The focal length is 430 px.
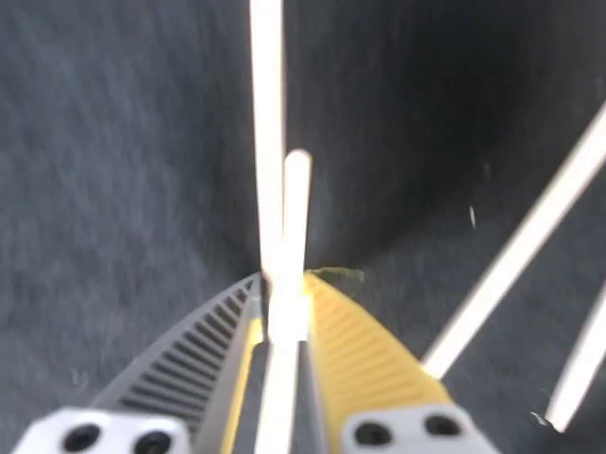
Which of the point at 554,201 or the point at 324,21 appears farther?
the point at 554,201

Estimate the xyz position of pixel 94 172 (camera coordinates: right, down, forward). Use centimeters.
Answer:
(-4.7, -1.2, 10.2)

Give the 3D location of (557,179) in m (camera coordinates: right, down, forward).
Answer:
(0.070, -0.011, 0.114)

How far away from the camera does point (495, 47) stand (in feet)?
0.31

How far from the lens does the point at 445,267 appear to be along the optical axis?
5.01 inches

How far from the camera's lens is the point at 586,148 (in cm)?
10.9

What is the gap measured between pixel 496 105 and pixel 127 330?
118 millimetres

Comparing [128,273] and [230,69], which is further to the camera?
[128,273]

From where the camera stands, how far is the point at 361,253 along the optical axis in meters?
0.12

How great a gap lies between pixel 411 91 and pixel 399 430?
7.0 cm

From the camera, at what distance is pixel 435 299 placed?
0.13 meters

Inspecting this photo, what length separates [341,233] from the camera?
0.12 m

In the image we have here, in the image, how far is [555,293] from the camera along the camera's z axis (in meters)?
0.14

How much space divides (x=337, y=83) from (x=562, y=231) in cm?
8.0

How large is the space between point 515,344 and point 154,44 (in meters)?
0.14

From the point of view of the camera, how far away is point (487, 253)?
12.6cm

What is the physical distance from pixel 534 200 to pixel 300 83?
0.07m

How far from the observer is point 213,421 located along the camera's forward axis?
3.23 inches

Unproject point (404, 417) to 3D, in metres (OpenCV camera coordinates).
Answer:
(0.020, 0.034, 0.076)

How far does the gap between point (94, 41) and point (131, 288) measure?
65 mm
